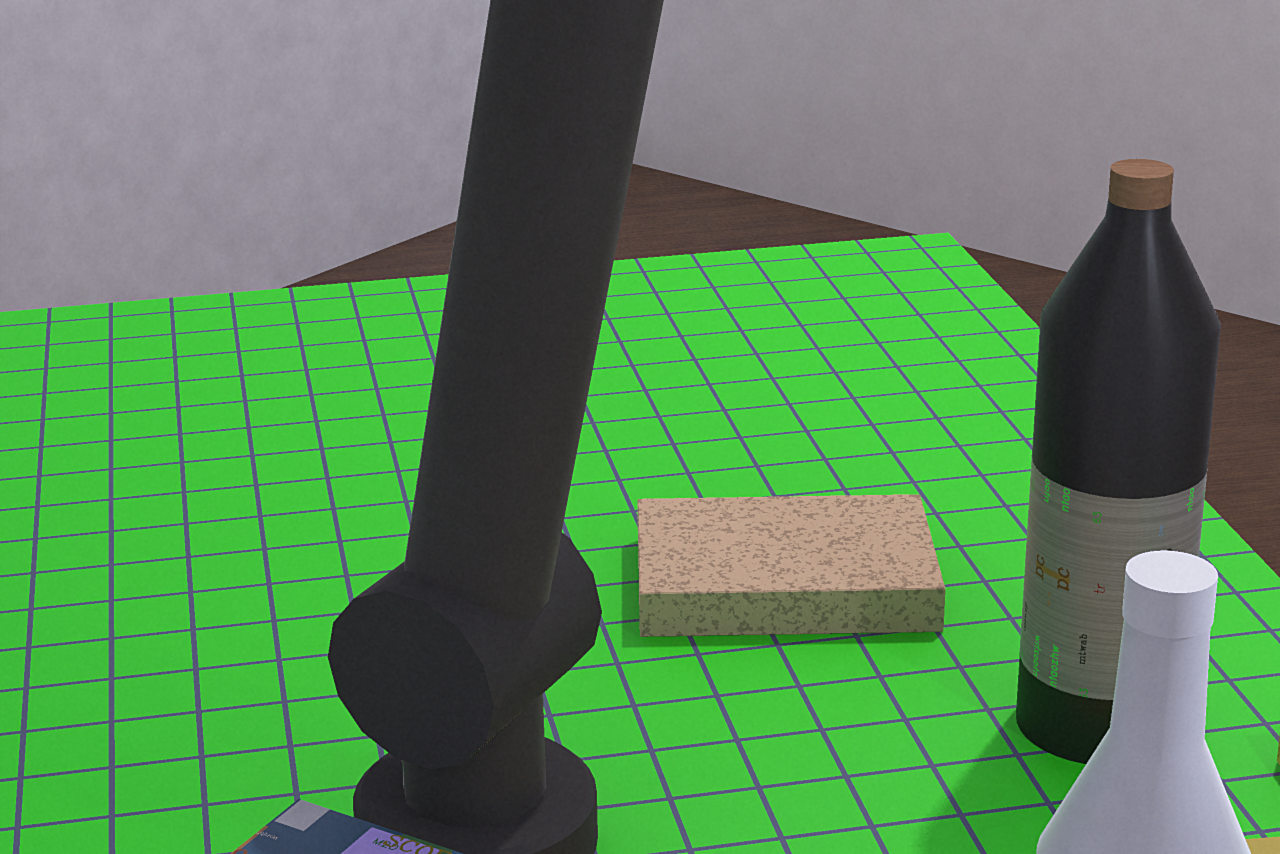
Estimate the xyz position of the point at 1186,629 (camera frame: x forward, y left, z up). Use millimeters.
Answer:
(779, -180, -67)

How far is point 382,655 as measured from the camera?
3.554 ft

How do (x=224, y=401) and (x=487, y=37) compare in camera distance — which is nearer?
(x=487, y=37)

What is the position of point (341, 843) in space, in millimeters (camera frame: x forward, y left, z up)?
(1071, 135, -189)

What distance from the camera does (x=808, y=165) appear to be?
4444mm

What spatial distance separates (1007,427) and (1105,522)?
17.56 inches

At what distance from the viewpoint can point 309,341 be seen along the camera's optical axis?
1772mm

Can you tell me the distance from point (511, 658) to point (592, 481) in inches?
18.87

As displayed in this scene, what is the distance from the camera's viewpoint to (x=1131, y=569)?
788mm

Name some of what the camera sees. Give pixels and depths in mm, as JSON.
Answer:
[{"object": "box", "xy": [787, 566], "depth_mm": 1373}]

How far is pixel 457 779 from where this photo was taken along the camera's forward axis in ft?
3.654

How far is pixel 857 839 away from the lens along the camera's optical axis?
117.2 cm

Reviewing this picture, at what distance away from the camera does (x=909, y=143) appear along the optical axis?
168.37 inches

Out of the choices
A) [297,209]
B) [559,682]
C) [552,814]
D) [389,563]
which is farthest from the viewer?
[297,209]

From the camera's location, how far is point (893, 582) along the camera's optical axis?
1.354 m

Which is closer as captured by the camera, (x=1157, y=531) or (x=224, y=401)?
(x=1157, y=531)

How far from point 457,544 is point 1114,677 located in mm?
365

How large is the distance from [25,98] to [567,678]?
2.540 metres
